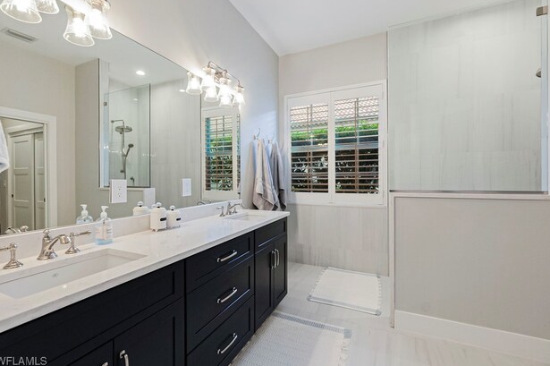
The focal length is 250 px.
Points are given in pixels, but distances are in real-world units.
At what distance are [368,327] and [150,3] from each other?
9.18 ft

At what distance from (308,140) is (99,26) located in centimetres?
252

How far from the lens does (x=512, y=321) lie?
5.49 ft

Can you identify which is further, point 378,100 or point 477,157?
point 378,100

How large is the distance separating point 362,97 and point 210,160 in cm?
204

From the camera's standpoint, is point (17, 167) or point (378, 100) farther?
point (378, 100)

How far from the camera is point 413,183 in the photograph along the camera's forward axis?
2050mm

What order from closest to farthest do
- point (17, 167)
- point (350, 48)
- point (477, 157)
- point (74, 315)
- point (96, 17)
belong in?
point (74, 315) < point (17, 167) < point (96, 17) < point (477, 157) < point (350, 48)

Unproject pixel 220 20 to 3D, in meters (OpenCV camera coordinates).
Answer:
(-0.51, -1.50, 2.25)

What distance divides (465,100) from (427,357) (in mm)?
1947

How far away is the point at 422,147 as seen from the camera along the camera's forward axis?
7.02 feet

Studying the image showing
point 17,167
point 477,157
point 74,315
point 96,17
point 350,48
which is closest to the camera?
point 74,315

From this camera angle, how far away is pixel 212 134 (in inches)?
87.9

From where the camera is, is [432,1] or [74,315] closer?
[74,315]

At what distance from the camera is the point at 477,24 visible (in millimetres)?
2043

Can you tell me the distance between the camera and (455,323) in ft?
5.90

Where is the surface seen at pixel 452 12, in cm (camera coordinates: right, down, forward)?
(146, -140, 202)

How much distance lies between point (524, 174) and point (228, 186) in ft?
7.66

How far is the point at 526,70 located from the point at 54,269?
3147 millimetres

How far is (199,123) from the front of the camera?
6.91 ft

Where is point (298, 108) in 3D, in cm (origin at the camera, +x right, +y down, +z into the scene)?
(32, -104, 341)

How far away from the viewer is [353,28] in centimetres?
283

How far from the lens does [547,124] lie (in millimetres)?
1663
